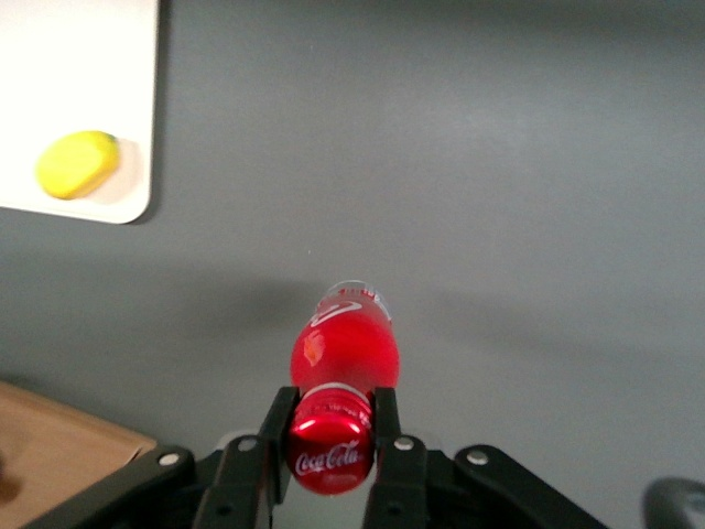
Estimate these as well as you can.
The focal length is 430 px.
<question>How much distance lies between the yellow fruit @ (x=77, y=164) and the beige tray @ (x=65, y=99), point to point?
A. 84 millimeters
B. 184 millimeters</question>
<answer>A</answer>
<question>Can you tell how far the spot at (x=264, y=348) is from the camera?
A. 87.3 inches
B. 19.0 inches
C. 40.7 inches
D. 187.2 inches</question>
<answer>B</answer>
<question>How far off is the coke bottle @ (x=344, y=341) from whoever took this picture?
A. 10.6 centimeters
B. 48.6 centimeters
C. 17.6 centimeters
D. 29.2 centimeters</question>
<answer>C</answer>
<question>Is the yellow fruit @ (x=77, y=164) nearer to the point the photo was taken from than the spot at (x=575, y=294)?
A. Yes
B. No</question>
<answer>A</answer>
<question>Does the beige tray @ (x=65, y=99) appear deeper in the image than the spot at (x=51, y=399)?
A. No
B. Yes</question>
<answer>A</answer>
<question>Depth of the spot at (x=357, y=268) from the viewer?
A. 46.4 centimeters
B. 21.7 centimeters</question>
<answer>A</answer>
